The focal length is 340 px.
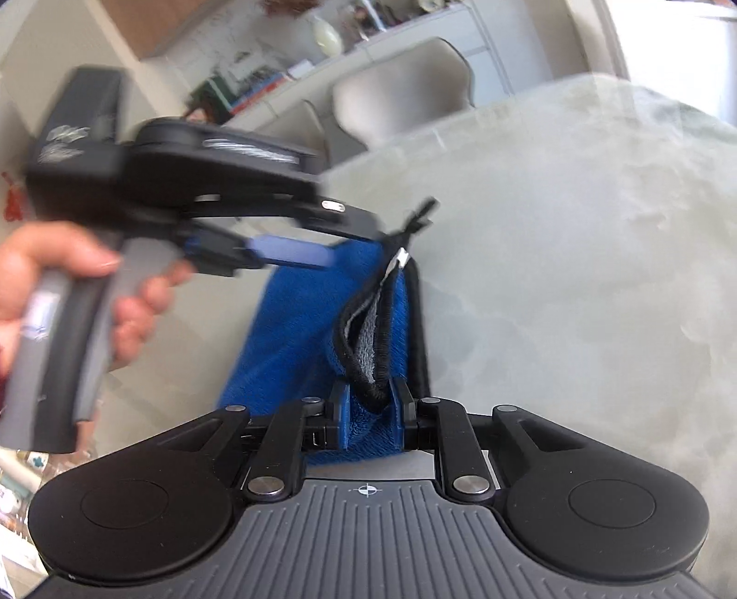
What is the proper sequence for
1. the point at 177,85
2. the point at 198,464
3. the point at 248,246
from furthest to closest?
the point at 177,85, the point at 248,246, the point at 198,464

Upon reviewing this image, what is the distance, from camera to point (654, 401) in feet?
0.386

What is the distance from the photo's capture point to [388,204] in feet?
1.255

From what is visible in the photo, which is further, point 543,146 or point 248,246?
point 543,146

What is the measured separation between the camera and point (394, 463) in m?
0.148

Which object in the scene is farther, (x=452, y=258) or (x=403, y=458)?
(x=452, y=258)

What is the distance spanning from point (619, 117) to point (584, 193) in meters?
0.197

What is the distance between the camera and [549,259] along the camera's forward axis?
0.699ft

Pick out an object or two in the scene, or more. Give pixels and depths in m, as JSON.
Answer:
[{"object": "towel", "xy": [294, 332], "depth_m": 0.241}]

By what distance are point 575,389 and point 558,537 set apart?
0.130 metres

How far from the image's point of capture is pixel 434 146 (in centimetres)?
45.3

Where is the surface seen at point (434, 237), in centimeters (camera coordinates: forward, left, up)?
(29.6, -5.7, 5.5)

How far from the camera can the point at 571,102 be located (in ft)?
1.248

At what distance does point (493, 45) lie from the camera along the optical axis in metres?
0.939

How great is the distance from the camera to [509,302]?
20.7 cm

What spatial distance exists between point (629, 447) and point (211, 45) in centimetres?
187.3

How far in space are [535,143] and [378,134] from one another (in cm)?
77.9

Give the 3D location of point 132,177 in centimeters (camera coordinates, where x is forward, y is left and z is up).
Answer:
(10.4, 9.1, 4.7)
